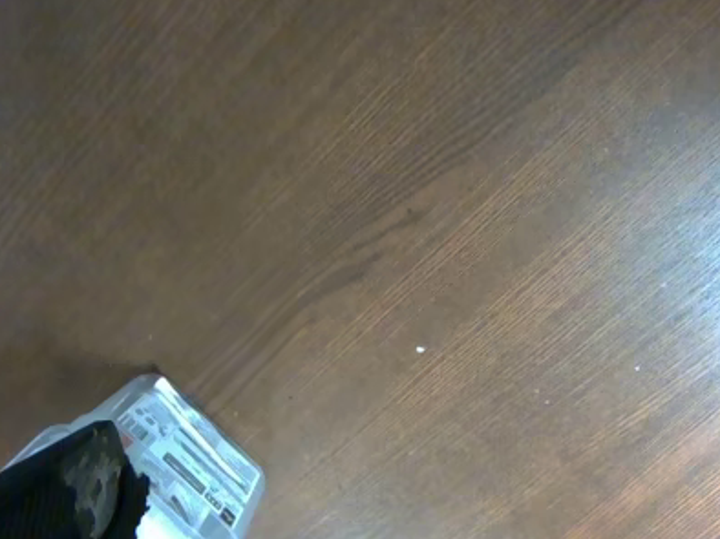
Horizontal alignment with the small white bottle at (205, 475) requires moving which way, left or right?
left
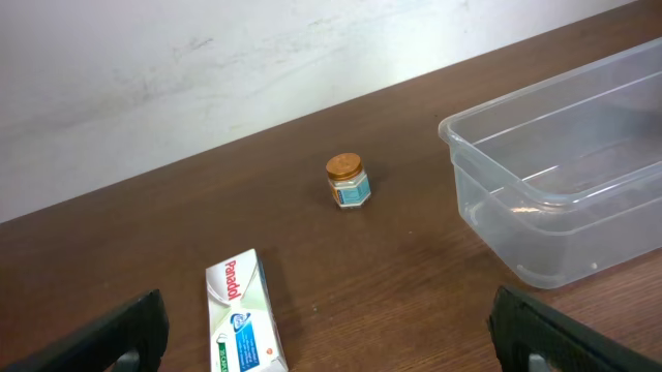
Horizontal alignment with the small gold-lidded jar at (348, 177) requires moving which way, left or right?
right
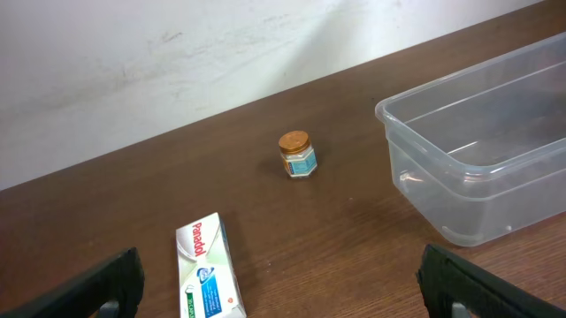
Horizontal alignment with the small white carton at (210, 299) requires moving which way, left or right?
left
